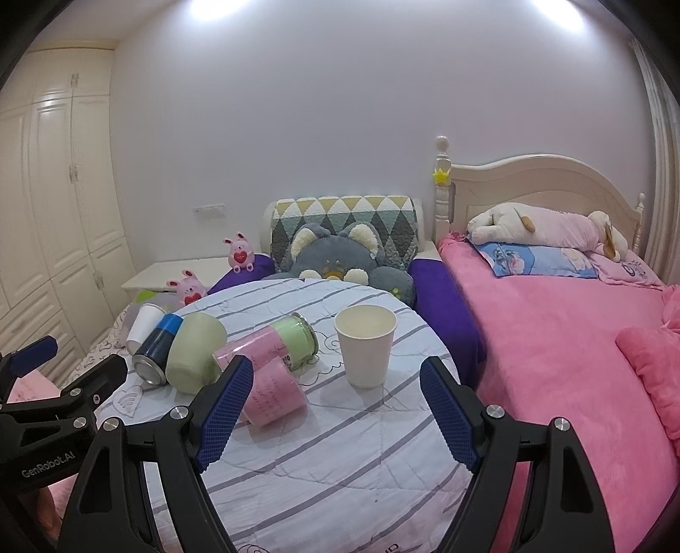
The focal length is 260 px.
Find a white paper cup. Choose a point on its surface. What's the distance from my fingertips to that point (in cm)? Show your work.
Where the fingertips would meet: at (337, 364), depth ≈ 12.9 cm
White paper cup: at (364, 329), depth ≈ 31.5 cm
Forward = object depth - fingertip depth = 31.5 - 12.9 = 18.6 cm
Right of the fingertips ≈ 3.5 cm
Down from the fingertips ≈ 0.9 cm
Total distance = √(forward² + right² + down²) = √(18.6² + 3.5² + 0.9²) = 18.9 cm
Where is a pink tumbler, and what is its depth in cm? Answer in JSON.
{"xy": [275, 396], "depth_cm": 25.0}
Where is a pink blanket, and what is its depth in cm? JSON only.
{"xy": [556, 360], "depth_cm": 44.7}
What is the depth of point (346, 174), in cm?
116.5
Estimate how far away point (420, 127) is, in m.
0.99
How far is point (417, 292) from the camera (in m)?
0.85
